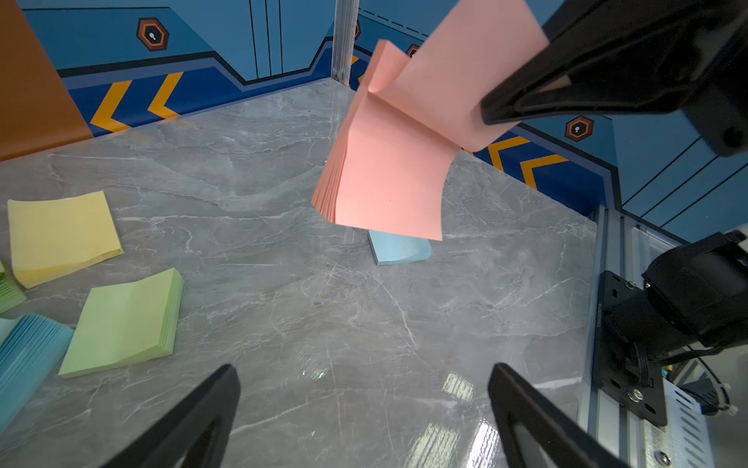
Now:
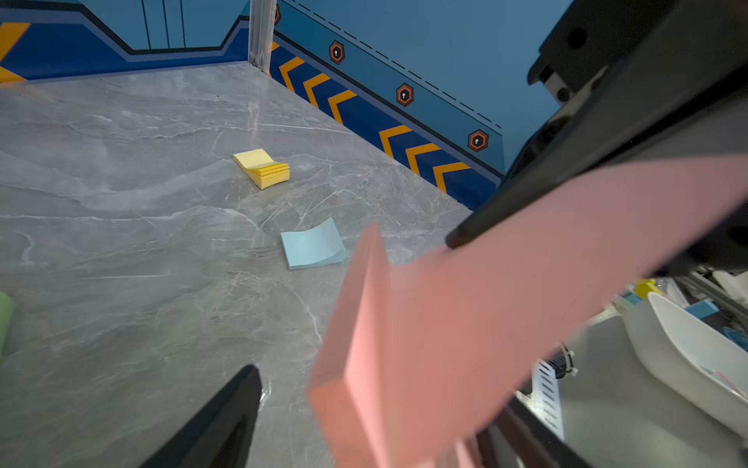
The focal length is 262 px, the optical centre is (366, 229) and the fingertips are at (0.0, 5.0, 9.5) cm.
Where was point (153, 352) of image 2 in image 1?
[273, 327]
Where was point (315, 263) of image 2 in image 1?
[401, 259]
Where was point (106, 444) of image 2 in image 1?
[246, 396]
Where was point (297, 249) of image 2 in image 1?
[385, 246]
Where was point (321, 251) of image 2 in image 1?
[406, 249]
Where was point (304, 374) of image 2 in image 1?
[396, 364]
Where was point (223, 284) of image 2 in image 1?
[322, 274]
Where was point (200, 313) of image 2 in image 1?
[306, 298]
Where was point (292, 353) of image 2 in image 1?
[384, 342]
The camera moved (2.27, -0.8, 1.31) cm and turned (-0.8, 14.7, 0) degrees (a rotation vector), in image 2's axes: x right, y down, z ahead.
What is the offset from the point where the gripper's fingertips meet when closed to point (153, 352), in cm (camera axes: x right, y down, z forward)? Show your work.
Match in image 1: (273, 327)
Lens distortion: small
Without the rotation = (273, 327) rotated by (0.8, -14.7, 0) degrees = (188, 336)
Disparity in x = 188 - 153 = 35 px
Pixels from centre = 188 - 366 = -178 px
Depth = (focal length * move right - pixels from centre * move ahead) / disparity = (262 * 2.27 - (-178) * 1.31) / 35 = (594.74 - (-233.18)) / 35 = 827.92 / 35 = 23.7 cm
Right of the camera ≈ -19.2 cm
Down from the camera ≈ 10.4 cm
Offset = (right, down, depth) - fingertips = (-19.2, 10.4, 23.7) - (0.0, 5.0, 9.5) = (-19.2, 5.4, 14.2) cm
Between the fingers? no
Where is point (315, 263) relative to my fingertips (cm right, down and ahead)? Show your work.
Match in image 1: (401, 259)
Lens distortion: small
Without the rotation = (401, 259) rotated by (0.8, -14.7, 0) degrees = (333, 255)
Disparity in x = 333 - 315 = 18 px
Pixels from centre = 333 - 366 = -33 px
Depth = (focal length * move right - pixels from centre * move ahead) / disparity = (262 * 2.27 - (-33) * 1.31) / 18 = (594.74 - (-43.23)) / 18 = 637.97 / 18 = 35.4 cm
Right of the camera ≈ -6.8 cm
Down from the camera ≈ 4.2 cm
Offset = (right, down, depth) - fingertips = (-6.8, 4.2, 35.4) - (0.0, 5.0, 9.5) = (-6.8, -0.8, 25.9) cm
Between the fingers? no
